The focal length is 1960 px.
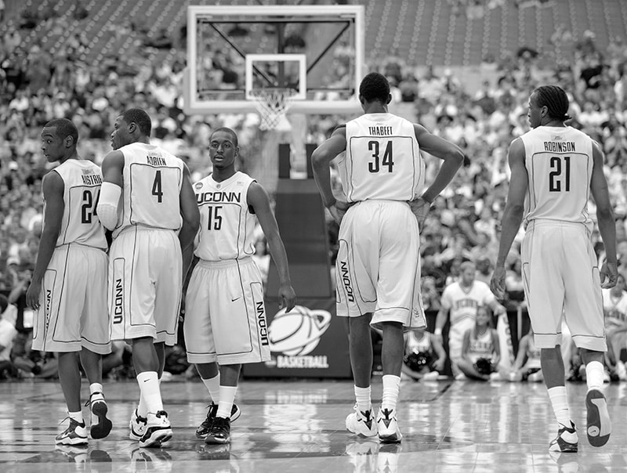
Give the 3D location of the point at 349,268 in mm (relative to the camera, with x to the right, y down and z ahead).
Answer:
(260, 226, 13937)

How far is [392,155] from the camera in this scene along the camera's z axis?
1389cm

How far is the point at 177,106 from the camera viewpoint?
150ft

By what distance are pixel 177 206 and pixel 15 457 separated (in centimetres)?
230

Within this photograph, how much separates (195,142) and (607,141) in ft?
33.5

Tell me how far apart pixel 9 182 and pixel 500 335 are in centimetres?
1553

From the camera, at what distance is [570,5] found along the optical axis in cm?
6284

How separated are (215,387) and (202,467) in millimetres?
2955

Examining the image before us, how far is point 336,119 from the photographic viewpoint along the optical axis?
1736 inches

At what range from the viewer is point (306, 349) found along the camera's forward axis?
25.5 metres

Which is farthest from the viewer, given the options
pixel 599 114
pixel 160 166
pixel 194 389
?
pixel 599 114

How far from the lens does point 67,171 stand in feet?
45.5

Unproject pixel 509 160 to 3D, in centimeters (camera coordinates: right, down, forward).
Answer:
(128, -49, 1280)

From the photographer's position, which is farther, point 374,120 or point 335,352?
point 335,352

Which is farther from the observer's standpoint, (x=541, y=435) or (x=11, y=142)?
(x=11, y=142)

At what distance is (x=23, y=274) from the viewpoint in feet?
93.6

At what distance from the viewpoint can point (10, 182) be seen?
3919 centimetres

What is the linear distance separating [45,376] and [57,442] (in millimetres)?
13962

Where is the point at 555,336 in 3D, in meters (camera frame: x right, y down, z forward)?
(1.54, 0.64, 12.45)

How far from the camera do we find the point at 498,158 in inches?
1474

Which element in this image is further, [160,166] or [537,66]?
[537,66]

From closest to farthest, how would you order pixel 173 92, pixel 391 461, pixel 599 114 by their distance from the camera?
pixel 391 461 → pixel 599 114 → pixel 173 92

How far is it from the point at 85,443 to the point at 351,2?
4326 cm
